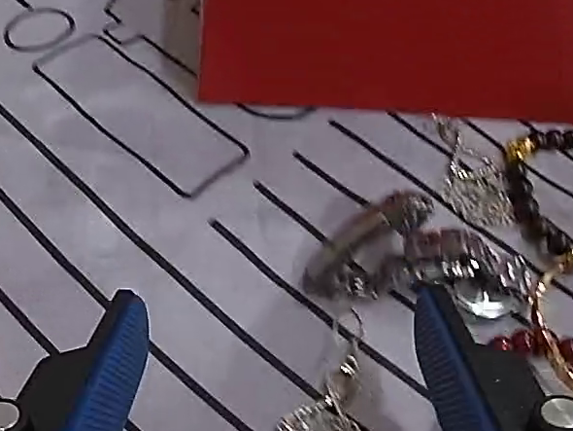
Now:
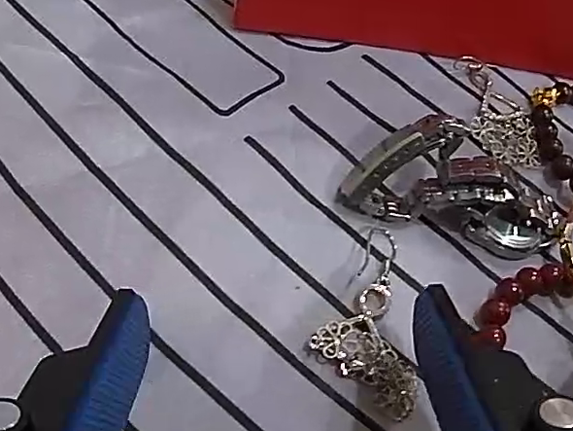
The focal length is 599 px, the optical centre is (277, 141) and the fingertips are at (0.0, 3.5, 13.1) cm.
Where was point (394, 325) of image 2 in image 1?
[363, 402]
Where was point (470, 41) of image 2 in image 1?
[440, 98]
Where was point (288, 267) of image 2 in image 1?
[256, 352]
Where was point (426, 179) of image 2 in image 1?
[394, 255]
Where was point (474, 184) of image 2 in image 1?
[441, 260]
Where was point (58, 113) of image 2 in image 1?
[26, 204]
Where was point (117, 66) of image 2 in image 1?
[83, 152]
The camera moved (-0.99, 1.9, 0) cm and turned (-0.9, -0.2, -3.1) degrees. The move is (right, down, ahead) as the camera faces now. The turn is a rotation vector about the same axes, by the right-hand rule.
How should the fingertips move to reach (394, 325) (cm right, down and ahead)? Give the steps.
Same point in image 1: (363, 402)
Lens distortion: too large to triangulate
Depth by eye ≈ 13.7 cm
Right of the camera ≈ 2.8 cm
Down from the camera ≈ 4.4 cm
Offset = (right, down, depth) - fingertips = (2.8, 4.4, 13.7) - (0.0, 3.5, 13.1) = (2.8, 0.9, 0.6) cm
Between the fingers? maybe
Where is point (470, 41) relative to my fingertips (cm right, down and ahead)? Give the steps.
Same point in image 1: (440, 98)
Lens distortion: small
Corrected for the turn = (440, 98) rotated by (0.9, 0.2, 3.1) degrees = (445, 97)
Disparity in y = 97 - 41 = 56 px
Pixels from centre = 97 - 141 = -44 px
Depth = (focal length · move down - pixels from centre · move ahead) / disparity = (599 · 1.9 - (-44) · 0) / 56 = (1138.1 - 0) / 56 = 1138.1 / 56 = 20.3 cm
Right of the camera ≈ 6.9 cm
Down from the camera ≈ -3.6 cm
Offset = (right, down, depth) - fingertips = (6.9, -3.6, 20.3) - (0.0, 3.5, 13.1) = (6.9, -7.1, 7.2) cm
Between the fingers? no
